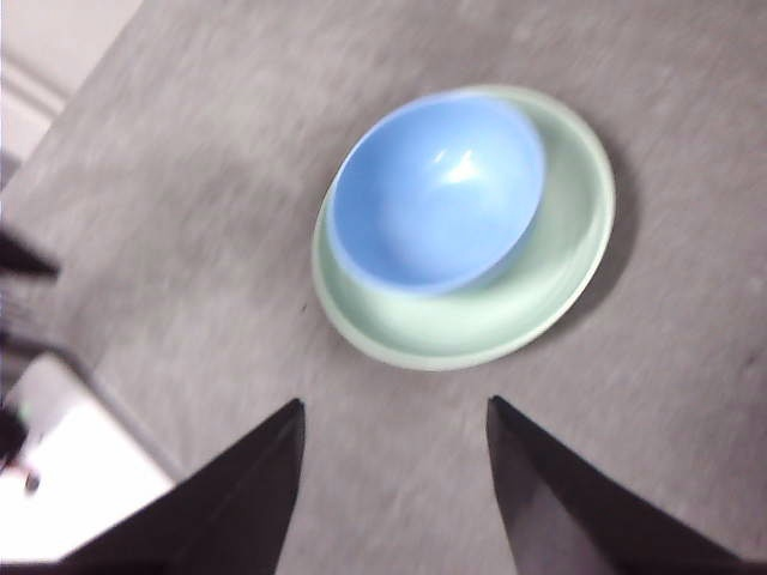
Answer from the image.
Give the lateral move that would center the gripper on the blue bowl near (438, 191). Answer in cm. 3.1 right
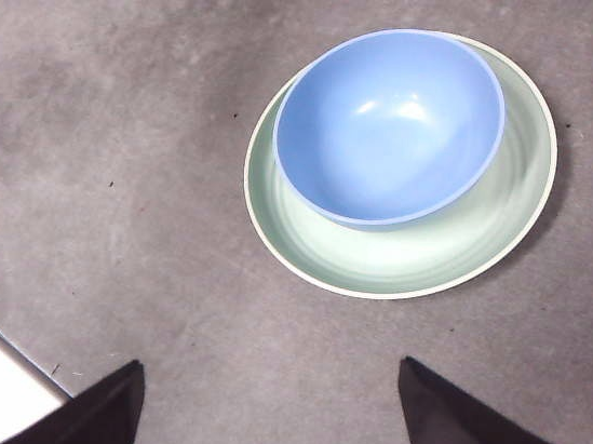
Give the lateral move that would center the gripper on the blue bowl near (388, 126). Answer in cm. 8.7 right
